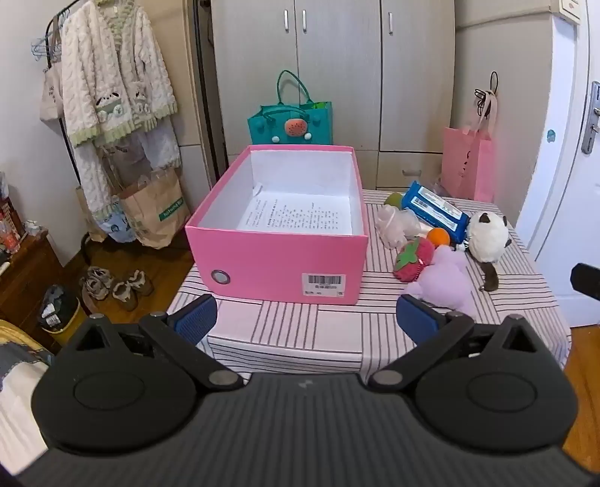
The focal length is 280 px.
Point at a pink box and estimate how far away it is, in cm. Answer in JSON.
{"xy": [267, 249], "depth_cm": 29.7}
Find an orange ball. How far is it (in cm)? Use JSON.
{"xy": [438, 237], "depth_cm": 40.2}
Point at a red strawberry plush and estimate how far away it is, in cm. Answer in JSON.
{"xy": [415, 256], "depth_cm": 35.5}
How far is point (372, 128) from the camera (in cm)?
115.8
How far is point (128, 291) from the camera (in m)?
1.16
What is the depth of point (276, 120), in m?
0.96
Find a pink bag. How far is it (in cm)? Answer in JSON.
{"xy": [469, 151], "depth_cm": 85.4}
